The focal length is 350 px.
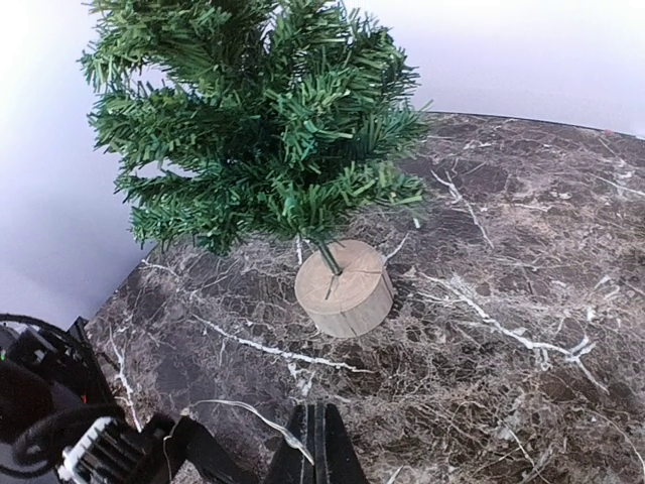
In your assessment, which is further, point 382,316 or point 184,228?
point 382,316

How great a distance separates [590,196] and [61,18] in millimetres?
909

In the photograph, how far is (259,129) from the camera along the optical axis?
0.620 feet

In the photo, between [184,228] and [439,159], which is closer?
[184,228]

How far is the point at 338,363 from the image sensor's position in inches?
13.09

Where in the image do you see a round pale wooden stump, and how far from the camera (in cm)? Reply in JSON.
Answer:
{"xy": [345, 287], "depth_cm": 33.1}

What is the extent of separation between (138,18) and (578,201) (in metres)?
0.451

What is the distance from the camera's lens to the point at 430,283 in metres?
0.350

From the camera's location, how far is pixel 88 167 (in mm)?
573

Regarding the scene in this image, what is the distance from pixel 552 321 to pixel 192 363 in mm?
412

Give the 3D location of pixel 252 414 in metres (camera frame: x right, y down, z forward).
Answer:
(-0.064, 0.179, 0.327)

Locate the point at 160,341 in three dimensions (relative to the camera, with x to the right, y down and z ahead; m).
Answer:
(-0.225, 0.145, 0.461)

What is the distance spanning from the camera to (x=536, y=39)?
38.1 centimetres

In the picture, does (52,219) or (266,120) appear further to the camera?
(52,219)

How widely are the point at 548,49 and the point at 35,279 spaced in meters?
0.990

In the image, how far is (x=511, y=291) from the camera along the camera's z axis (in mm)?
302

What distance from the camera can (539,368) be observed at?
0.790ft

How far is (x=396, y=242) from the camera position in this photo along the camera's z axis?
16.19 inches
